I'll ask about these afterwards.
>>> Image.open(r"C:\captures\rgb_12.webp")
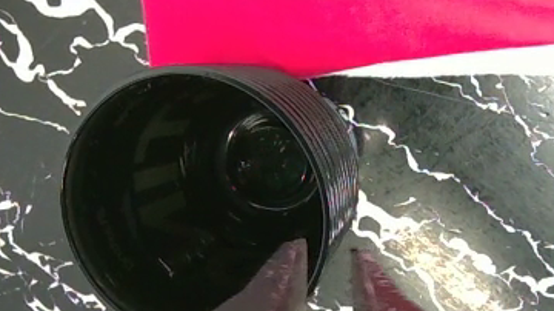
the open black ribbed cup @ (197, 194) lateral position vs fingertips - 5.5 cm to the left.
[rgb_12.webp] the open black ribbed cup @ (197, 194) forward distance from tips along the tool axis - 7.2 cm.
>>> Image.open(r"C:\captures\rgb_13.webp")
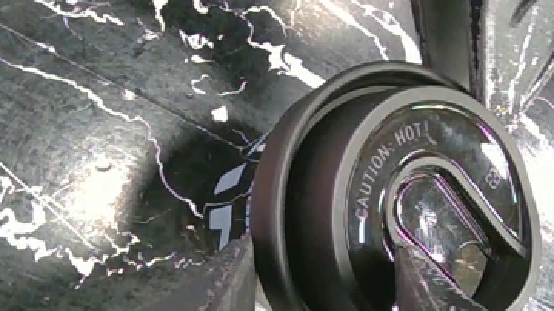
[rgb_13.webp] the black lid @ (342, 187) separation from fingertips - 2.1 cm.
